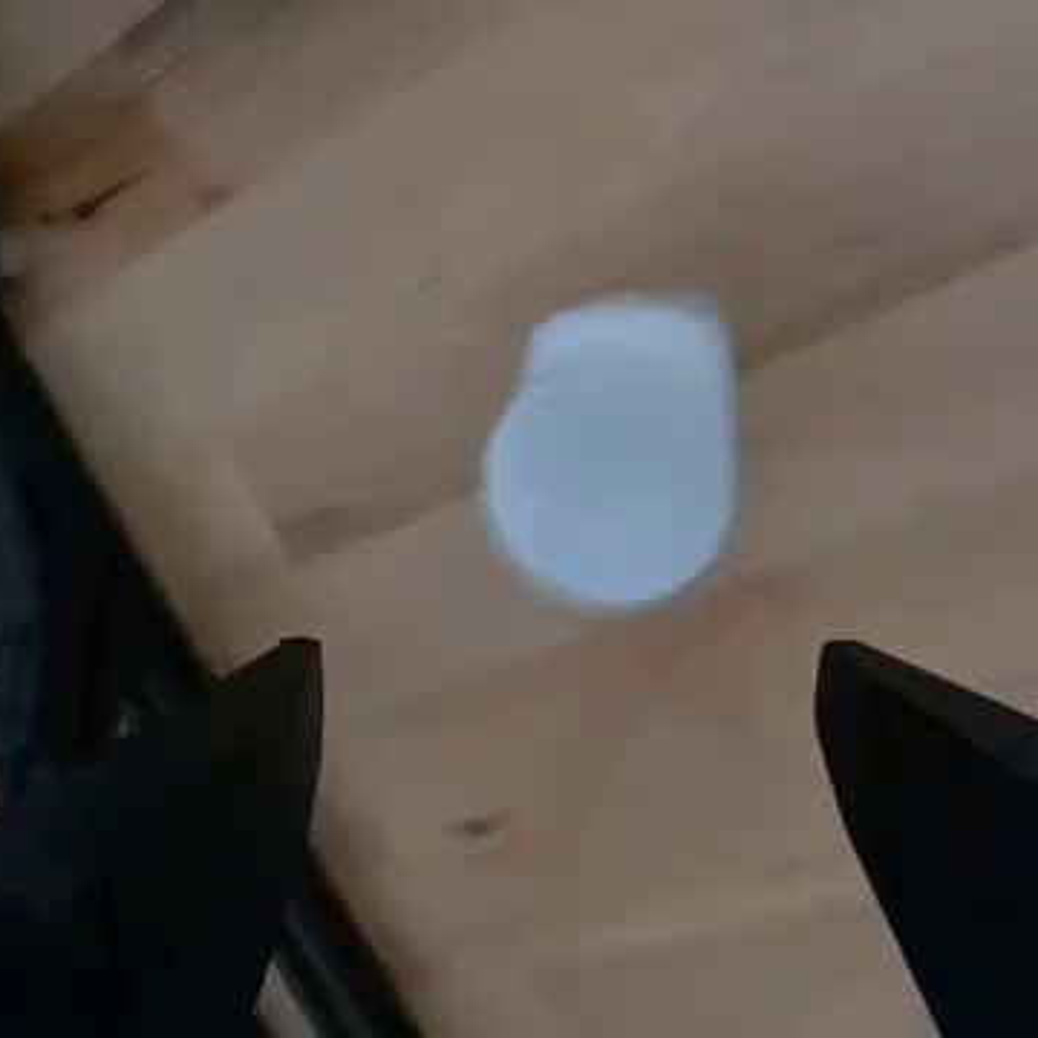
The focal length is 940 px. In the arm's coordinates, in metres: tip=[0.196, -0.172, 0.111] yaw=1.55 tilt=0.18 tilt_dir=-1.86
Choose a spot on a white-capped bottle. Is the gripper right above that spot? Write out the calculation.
White-capped bottle: pixel (615, 457)
Spot straight below the gripper: (607, 562)
Error right in the picture ≈ 0.001 m
Error up in the picture ≈ 0.017 m
Picture right, in the arm's axes = (cos(yaw), sin(yaw)) = (cos(1.55), sin(1.55)) = (0.021, 1.000)
Picture up, in the arm's axes = (-sin(yaw), cos(yaw)) = (-1.000, 0.021)
Move = error right · picture right + error up · picture up = 0.001 · (0.021, 1.000) + 0.017 · (-1.000, 0.021) = (-0.017, 0.001) m
Target = tip + move = (0.196, -0.172) + (-0.017, 0.001) = (0.179, -0.171) m
Distance to move = √((-0.017)² + 0.001²) = 0.017 m
Lined up (within 0.02 m)? 0.017 < 0.02, so yes
